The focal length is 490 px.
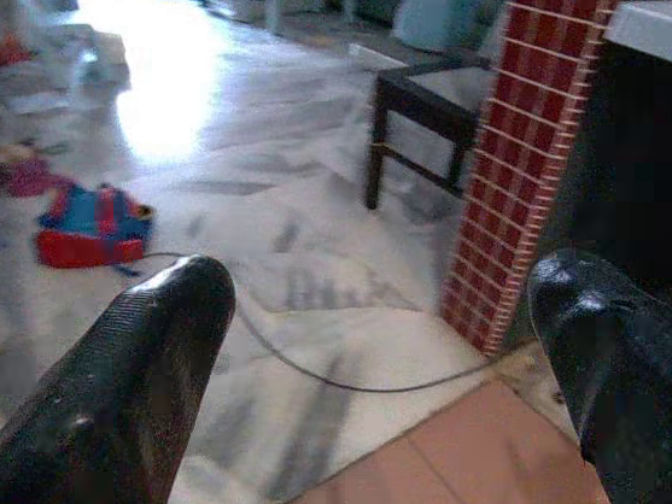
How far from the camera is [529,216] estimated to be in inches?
32.57

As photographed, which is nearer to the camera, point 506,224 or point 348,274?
point 506,224

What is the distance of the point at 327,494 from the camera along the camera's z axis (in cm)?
82.0

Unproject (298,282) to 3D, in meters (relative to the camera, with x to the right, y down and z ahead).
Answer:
(-0.088, 0.074, 1.178)

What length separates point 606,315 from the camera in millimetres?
74

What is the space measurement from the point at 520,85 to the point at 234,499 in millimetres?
808

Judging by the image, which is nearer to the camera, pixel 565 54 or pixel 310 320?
pixel 565 54

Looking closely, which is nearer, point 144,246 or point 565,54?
point 565,54

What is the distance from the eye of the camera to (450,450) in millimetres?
881

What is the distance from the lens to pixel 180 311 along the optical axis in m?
0.079

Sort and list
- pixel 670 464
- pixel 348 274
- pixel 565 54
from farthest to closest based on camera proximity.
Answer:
pixel 348 274 > pixel 565 54 > pixel 670 464

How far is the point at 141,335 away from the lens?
0.228 feet

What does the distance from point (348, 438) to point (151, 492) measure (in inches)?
34.37

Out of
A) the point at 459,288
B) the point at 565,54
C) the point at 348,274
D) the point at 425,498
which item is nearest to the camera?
the point at 565,54

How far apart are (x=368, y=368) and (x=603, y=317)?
0.951m

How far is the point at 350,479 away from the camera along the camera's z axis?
33.09 inches

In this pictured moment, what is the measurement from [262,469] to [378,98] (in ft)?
2.939

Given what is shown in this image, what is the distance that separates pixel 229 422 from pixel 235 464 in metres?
0.080

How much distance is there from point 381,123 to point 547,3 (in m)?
0.611

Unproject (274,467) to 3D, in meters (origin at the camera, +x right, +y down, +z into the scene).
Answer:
(-0.106, 0.371, 0.844)

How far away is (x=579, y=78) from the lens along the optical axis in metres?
0.682

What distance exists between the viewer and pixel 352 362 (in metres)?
1.007

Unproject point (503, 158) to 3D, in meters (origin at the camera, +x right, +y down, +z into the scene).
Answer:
(0.286, -0.159, 0.835)
